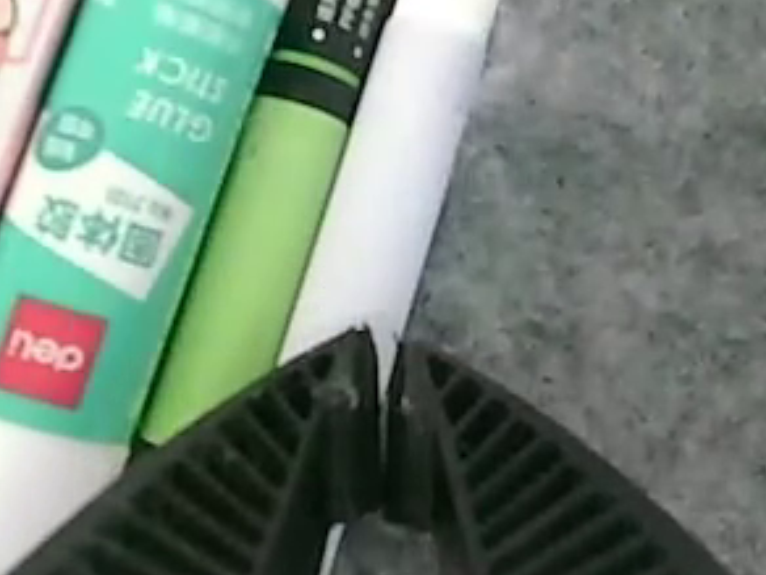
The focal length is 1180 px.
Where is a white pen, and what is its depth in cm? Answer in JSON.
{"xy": [360, 282], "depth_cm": 13.2}
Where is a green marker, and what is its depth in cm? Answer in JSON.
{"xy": [250, 269], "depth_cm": 12.8}
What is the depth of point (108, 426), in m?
0.121
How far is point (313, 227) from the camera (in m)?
0.133
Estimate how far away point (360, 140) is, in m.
0.134
